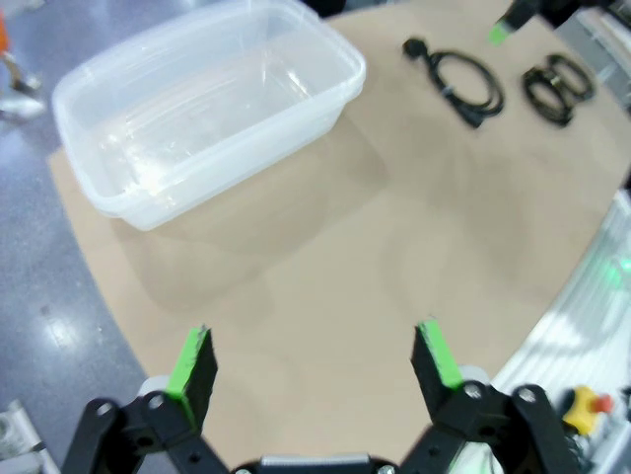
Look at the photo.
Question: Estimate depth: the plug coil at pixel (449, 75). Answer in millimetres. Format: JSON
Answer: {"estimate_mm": 550}

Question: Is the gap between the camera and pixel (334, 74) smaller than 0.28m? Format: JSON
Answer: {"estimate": false}

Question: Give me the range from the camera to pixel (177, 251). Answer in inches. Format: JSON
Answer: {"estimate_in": 15.3}

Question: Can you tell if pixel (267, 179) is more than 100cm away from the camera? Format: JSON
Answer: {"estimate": false}

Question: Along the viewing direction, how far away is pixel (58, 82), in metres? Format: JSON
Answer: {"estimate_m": 1.468}

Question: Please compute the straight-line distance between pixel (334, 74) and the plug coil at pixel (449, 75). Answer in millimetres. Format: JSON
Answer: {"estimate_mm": 267}

